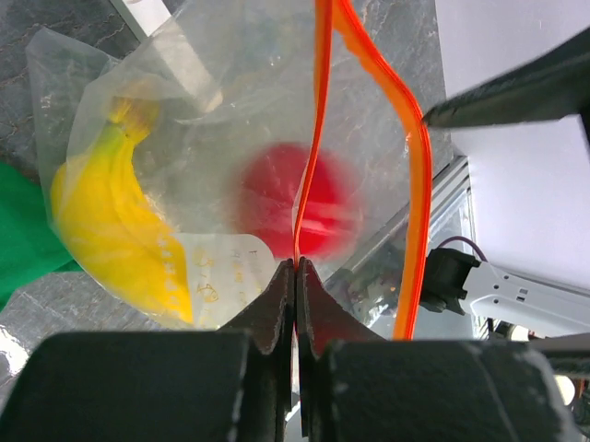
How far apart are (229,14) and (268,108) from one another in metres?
0.095

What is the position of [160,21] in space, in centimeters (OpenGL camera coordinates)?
(-11.3, 16.3, -29.0)

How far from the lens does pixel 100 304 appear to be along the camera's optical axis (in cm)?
31.8

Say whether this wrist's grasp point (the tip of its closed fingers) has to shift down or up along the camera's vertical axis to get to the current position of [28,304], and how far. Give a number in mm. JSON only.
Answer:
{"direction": "down", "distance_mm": 46}

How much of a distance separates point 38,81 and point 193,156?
0.129 m

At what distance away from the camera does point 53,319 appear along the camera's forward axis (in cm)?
29.5

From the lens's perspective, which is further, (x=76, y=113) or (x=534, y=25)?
(x=534, y=25)

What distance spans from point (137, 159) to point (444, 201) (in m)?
0.577

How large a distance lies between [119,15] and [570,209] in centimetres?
75.1

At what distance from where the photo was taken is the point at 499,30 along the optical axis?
0.559 metres

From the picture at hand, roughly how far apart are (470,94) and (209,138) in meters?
0.271

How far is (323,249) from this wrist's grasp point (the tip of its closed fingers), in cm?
34.9

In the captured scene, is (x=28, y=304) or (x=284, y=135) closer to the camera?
(x=28, y=304)

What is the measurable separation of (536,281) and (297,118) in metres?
0.698

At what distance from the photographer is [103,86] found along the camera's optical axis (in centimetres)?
28.4

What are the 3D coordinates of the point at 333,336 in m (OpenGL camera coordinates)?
(0.007, -0.025, -0.078)

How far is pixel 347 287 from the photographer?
547 millimetres

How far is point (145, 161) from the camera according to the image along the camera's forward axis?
12.24 inches

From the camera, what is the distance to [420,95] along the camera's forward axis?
0.586 m

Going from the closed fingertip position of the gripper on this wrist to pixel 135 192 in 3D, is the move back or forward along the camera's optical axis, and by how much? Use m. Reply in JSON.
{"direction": "forward", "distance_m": 0.122}

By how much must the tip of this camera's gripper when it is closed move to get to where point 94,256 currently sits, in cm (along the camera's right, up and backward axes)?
(-13.4, -0.4, -8.7)

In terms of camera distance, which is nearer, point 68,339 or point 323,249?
point 68,339

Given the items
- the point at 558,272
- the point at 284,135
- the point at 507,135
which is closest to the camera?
the point at 284,135

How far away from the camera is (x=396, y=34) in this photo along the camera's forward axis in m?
0.518

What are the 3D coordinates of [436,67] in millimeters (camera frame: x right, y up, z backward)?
(229, 260, -603)

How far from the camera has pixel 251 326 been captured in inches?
3.30

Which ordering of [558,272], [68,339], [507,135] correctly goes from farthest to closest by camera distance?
[558,272]
[507,135]
[68,339]
